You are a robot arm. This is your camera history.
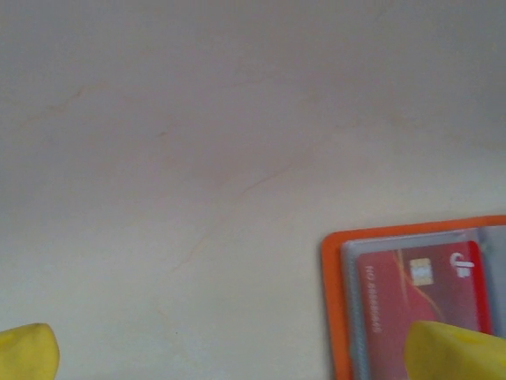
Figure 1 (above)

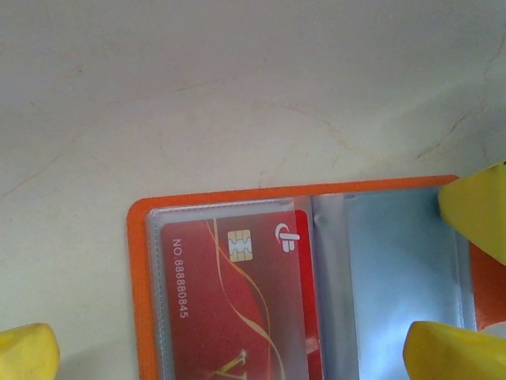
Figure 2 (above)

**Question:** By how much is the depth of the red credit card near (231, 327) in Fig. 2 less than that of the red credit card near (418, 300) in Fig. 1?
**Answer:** 2.4 centimetres

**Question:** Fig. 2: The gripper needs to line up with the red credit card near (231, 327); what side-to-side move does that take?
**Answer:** right 0.1 centimetres

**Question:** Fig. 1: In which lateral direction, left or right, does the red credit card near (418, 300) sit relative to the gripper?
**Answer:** right

